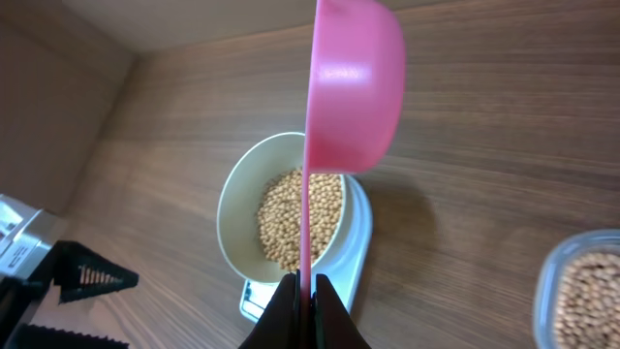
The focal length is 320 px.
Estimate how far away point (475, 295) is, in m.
0.303
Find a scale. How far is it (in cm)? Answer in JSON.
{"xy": [343, 269], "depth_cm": 35.7}
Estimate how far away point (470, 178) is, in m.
0.339
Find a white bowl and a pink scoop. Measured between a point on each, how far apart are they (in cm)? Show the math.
White bowl: pixel (274, 156), depth ~ 39.6 cm
Pink scoop: pixel (356, 91), depth ~ 10.8 cm
Gap in the image plane ~ 5.8 cm
Depth gap = 39.6 - 10.8 = 28.8 cm
Distance = sqrt(gap in the image plane**2 + depth gap**2) = sqrt(5.8**2 + 28.8**2) = 29.4 cm
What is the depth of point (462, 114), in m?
0.365
